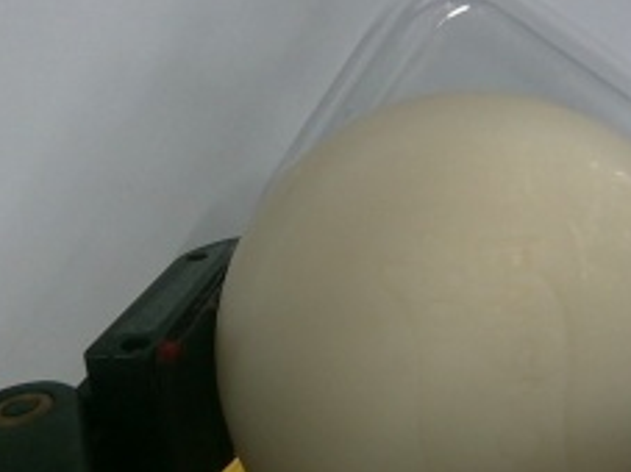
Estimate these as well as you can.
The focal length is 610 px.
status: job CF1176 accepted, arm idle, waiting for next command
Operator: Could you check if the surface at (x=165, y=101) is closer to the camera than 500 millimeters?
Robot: Yes.
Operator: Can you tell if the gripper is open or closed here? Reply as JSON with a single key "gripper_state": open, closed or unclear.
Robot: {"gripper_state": "unclear"}
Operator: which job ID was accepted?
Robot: The accepted job is CF1176.
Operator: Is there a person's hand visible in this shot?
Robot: No, no hand visible.
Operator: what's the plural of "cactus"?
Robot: Cacti (or cactuses).
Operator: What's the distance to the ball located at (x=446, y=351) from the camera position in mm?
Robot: 68 millimeters.
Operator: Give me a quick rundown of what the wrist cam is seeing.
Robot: A large, smooth, cream-colored round object fills most of the right side, with a clear plastic container edge behind it. Dark mechanical parts with a small red spot sit at the lower left, and the background is a plain pale grey surface.
